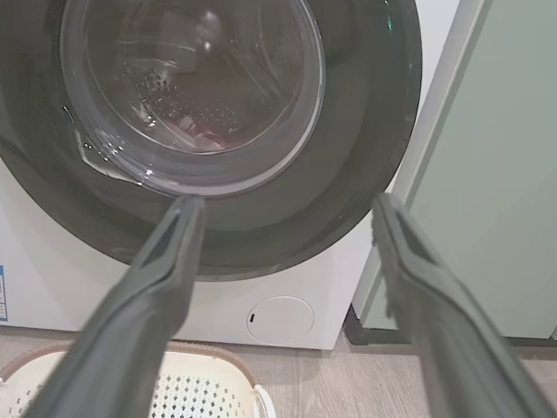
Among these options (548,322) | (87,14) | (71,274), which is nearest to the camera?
(87,14)

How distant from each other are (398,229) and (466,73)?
20.84 inches

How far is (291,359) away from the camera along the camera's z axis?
0.790 meters

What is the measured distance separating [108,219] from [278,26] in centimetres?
32.9

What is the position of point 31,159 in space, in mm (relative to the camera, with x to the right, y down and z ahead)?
(-297, -60, 527)

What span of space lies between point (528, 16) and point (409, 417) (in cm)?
63.6

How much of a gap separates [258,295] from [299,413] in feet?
0.622

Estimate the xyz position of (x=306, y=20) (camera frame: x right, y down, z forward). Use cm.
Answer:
(3.3, -22.3, 49.1)

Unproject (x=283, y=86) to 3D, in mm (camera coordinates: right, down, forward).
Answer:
(6, -158, 545)

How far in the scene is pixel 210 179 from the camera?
1.963 feet

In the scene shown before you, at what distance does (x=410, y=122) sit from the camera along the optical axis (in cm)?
44.2

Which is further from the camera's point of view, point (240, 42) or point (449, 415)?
point (240, 42)

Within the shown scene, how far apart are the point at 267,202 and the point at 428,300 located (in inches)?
19.78

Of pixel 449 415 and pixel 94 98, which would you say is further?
pixel 94 98

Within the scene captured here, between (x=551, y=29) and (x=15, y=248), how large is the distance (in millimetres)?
785

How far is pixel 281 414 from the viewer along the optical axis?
2.286 feet

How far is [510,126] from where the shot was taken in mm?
590

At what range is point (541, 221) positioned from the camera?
0.692m

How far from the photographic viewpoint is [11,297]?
0.673 meters

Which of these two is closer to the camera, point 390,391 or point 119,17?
point 119,17

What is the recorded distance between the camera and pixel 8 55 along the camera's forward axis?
1.522 ft

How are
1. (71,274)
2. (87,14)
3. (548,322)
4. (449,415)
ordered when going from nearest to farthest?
1. (449,415)
2. (87,14)
3. (71,274)
4. (548,322)

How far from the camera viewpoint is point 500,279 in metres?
0.753
